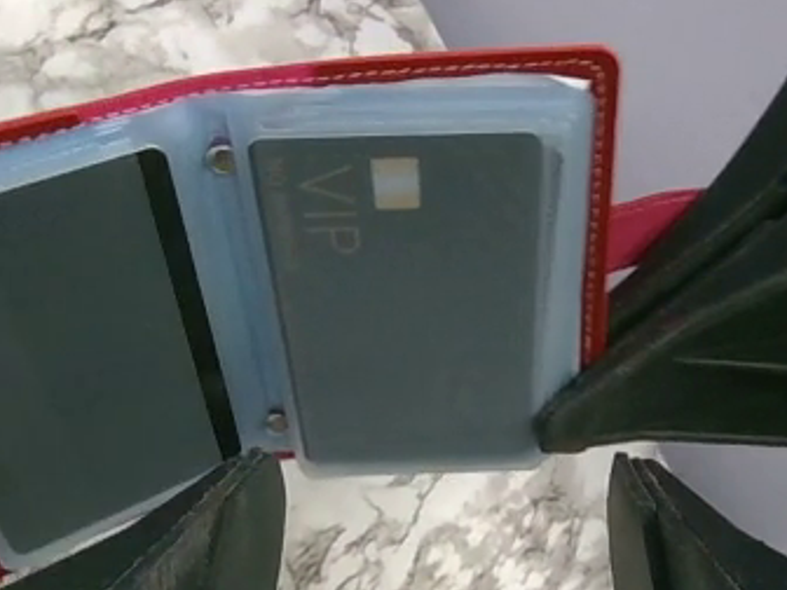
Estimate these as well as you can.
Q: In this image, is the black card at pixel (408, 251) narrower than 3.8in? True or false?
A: true
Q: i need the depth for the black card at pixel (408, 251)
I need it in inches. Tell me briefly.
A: From the viewpoint of this photo, the black card at pixel (408, 251) is 7.2in away.
